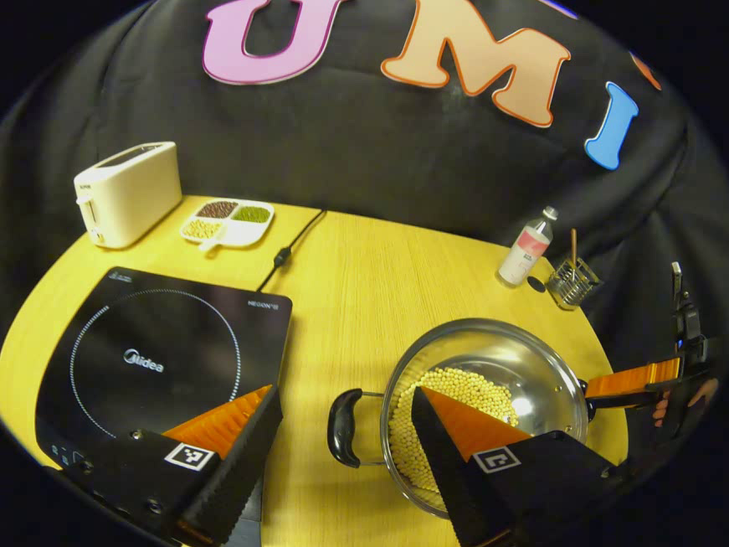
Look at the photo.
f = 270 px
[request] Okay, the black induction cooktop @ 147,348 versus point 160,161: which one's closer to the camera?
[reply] black induction cooktop @ 147,348
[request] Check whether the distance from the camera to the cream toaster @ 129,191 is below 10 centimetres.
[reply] No
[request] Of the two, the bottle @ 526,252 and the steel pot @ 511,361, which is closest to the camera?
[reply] steel pot
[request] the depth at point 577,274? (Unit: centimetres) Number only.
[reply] 46.4
